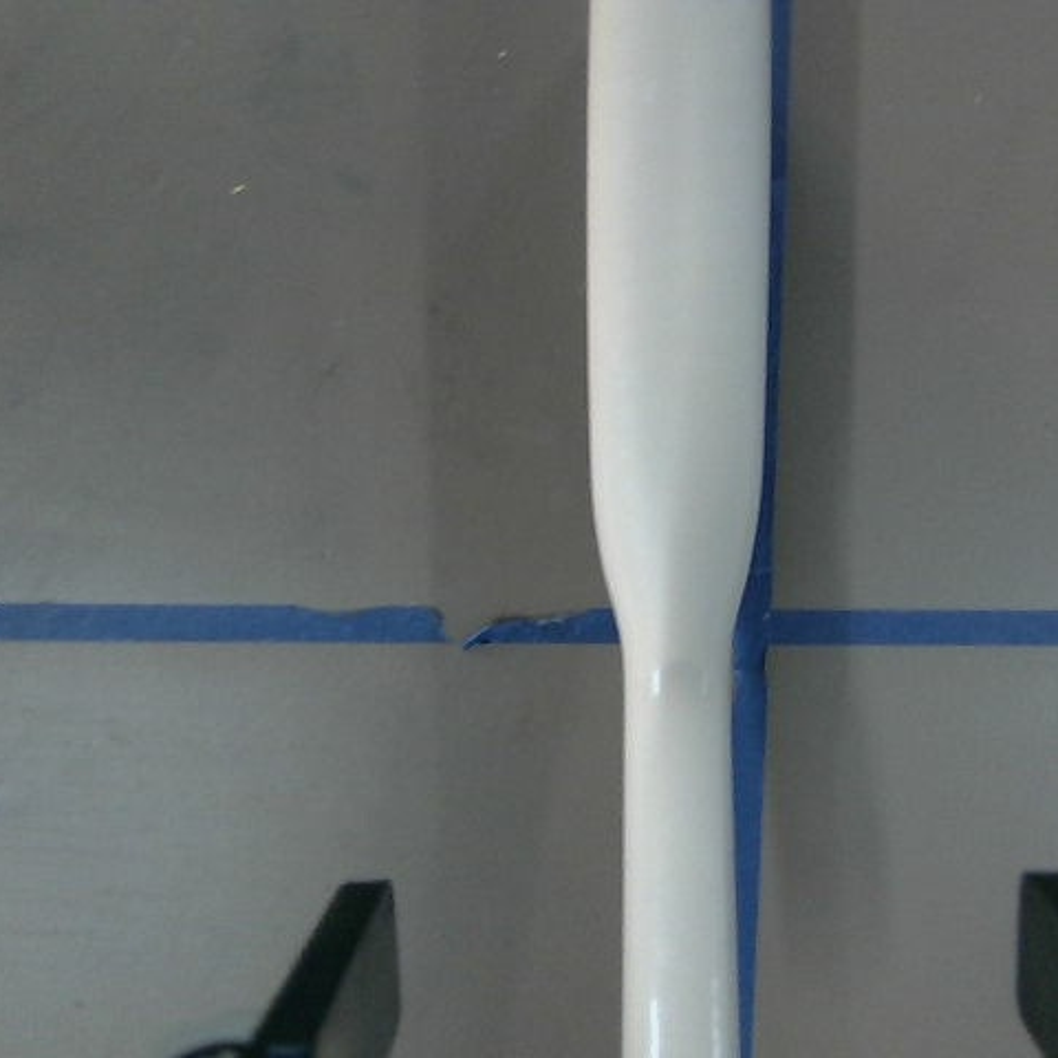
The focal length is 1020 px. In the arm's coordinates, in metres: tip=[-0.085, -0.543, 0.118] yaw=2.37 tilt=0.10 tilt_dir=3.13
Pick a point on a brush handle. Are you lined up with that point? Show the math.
Brush handle: pixel (677, 67)
Going straight down, the gripper lands at: (673, 817)
Offset right in the picture ≈ 0.006 m
Offset up in the picture ≈ 0.152 m
Picture right, in the arm's axes = (cos(yaw), sin(yaw)) = (cos(2.37), sin(2.37)) = (-0.717, 0.697)
Picture up, in the arm's axes = (-sin(yaw), cos(yaw)) = (-0.697, -0.717)
Move = offset right · picture right + offset up · picture up = 0.006 · (-0.717, 0.697) + 0.152 · (-0.697, -0.717) = (-0.110, -0.105) m
Goal = tip + move = (-0.085, -0.543) + (-0.110, -0.105) = (-0.195, -0.648) m
Length of the move = √((-0.110)² + (-0.105)²) = 0.152 m
Lined up (within 0.02 m)? 0.152 ≥ 0.02, so no
